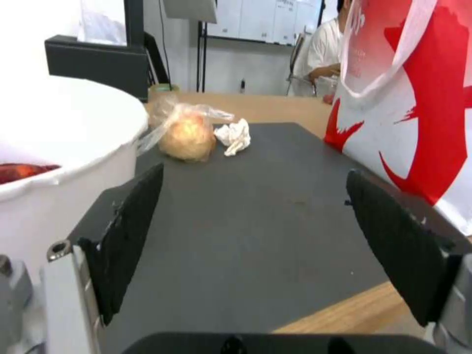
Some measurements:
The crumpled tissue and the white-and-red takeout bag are 27.1 cm apart.
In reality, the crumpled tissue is 5.3 cm wide.
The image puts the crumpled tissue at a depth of 41.6 cm.
